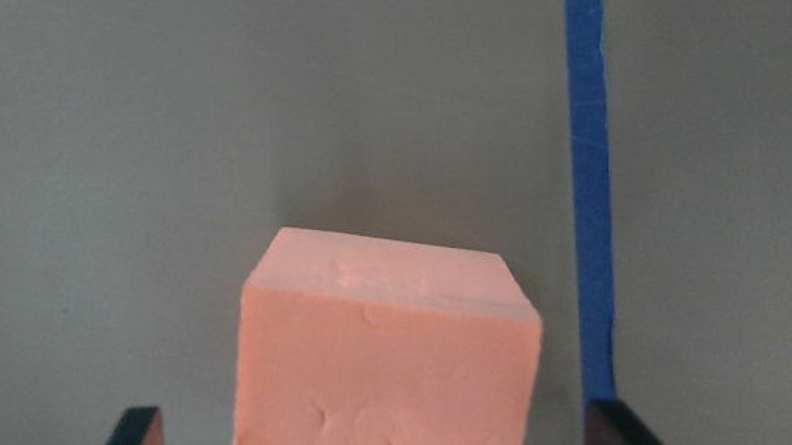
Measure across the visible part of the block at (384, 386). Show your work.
Real size: about 6.0 cm
Opposite edges: (237, 374), (530, 399)
Apparent size = sqrt((530 - 237)^2 + (399 - 374)^2) = 294 px
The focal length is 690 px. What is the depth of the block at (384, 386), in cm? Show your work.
Distance from the camera = focal length * real size / apparent size = 690 * 6.0 / 294 = 14.1 cm
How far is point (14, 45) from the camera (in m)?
0.202
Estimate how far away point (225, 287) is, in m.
0.205
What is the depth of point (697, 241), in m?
0.190
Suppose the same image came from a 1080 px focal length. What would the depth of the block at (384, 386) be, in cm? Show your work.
Distance from the camera = focal length * real size / apparent size = 1080 * 6.0 / 294 = 22.0 cm
